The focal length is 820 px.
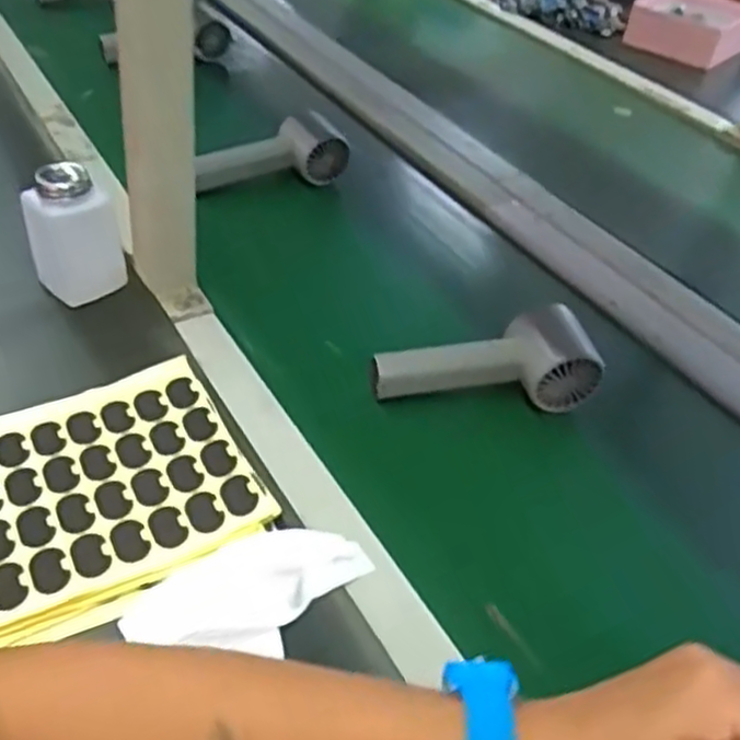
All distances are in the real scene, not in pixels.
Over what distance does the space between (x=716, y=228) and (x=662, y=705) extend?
78.1cm

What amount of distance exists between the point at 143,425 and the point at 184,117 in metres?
0.211

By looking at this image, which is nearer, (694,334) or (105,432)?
(105,432)

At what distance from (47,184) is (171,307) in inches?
4.90

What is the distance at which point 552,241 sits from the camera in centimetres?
78.4

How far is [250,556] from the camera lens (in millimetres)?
447

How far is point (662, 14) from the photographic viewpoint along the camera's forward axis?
3.993 feet

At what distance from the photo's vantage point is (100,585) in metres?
0.436

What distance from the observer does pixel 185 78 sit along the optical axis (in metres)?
0.529

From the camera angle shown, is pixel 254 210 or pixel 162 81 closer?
pixel 162 81

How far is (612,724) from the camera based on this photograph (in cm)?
30.9

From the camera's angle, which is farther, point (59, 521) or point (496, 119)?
point (496, 119)

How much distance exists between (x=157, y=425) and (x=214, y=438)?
0.131ft

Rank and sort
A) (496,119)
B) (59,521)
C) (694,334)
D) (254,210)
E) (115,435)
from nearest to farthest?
(59,521) < (115,435) < (694,334) < (254,210) < (496,119)

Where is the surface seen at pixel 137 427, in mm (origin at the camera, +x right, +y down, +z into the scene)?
(-149, 37, 521)

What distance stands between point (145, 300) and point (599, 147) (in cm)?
70.0

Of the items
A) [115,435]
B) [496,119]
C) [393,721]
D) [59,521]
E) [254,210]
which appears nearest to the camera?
[393,721]

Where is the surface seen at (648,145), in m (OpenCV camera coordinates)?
(0.352, -0.285, 1.045)

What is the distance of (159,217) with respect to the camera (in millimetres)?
612

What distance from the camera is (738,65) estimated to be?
1.321 meters

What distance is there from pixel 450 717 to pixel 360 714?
3.7 centimetres

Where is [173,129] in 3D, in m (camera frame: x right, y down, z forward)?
(-0.136, -0.166, 0.558)

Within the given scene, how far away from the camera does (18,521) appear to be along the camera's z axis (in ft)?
1.517
